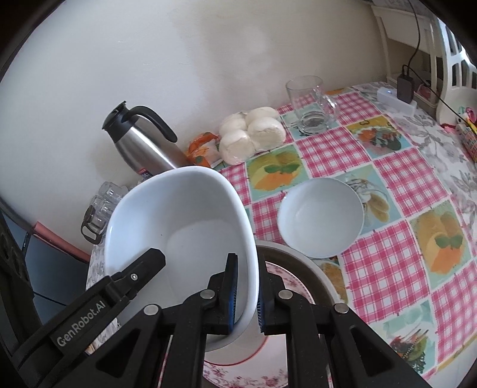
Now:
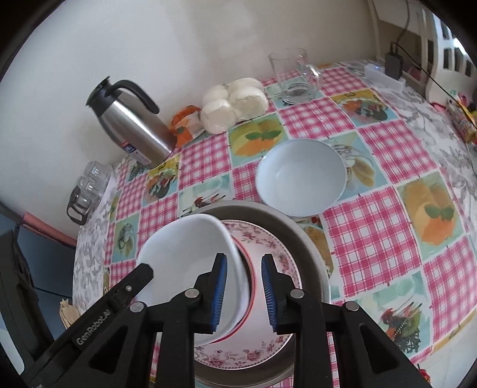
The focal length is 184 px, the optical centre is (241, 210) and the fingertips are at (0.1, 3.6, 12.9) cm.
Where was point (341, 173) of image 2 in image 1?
[359, 213]
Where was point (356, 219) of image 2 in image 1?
[370, 255]
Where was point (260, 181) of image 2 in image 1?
[282, 220]
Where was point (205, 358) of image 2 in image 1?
[226, 383]
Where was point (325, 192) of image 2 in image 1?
[343, 232]
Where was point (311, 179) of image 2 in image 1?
[329, 219]
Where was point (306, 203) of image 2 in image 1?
[326, 243]
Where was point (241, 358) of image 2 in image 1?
[260, 384]
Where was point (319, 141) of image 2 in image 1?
[337, 179]
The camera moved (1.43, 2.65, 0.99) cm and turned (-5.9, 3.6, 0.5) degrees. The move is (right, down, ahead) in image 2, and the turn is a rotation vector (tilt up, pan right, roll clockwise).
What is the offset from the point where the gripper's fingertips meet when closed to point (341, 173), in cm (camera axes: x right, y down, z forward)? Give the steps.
Match in image 1: (359, 213)
Lens distortion: too large to triangulate
Estimated depth ≈ 19.1 cm
Right of the camera ≈ 11.8 cm
Down from the camera ≈ -4.3 cm
From the fingertips = (right, down, depth) − fingertips = (11.8, -4.3, 19.1) − (0.1, 3.6, 12.9) = (11.7, -7.9, 6.2) cm
Between the fingers? no
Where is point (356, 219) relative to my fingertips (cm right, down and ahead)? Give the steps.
Match in image 1: (370, 255)
Lens distortion: too large to triangulate
Estimated depth ≈ 20.8 cm
Right of the camera ≈ 15.1 cm
Down from the camera ≈ 1.2 cm
From the fingertips = (right, down, depth) − fingertips = (15.1, 1.2, 20.8) − (0.1, 3.6, 12.9) = (15.0, -2.4, 7.9) cm
Between the fingers? no
